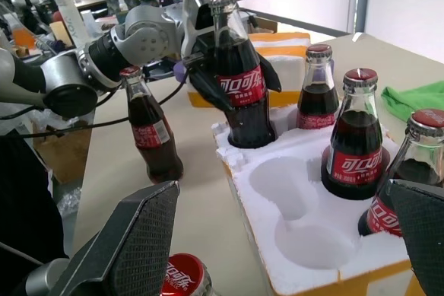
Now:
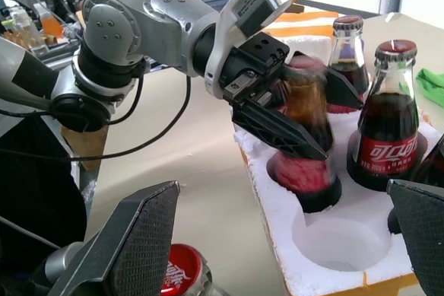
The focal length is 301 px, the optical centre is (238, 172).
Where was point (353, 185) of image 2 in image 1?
[327, 194]
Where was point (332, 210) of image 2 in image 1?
[309, 217]
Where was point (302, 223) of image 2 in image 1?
[283, 228]
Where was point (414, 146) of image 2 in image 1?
[379, 159]
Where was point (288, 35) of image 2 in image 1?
[264, 54]
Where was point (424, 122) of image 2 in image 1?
[387, 138]
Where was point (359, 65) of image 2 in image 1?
[330, 87]
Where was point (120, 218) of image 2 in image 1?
on the gripper
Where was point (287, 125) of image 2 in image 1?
moved
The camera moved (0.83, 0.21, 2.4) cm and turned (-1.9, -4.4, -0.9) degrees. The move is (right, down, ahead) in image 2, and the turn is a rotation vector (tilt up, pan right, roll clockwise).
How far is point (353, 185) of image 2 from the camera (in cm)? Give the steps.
Match in image 1: (327, 194)
Lens distortion: small
With the camera's turn undone = (327, 194) rotated by (1.9, 4.4, 0.9) degrees = (352, 186)
Shift in x = 352 − 353 = -1 px, too small to triangulate
Depth ≈ 27.4 cm
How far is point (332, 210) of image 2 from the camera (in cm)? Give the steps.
Match in image 1: (309, 217)
Lens distortion: small
With the camera's turn undone = (309, 217) rotated by (1.9, 4.4, 0.9) degrees = (333, 209)
Shift in x = 333 − 332 = 1 px, too small to triangulate
Depth ≈ 26.2 cm
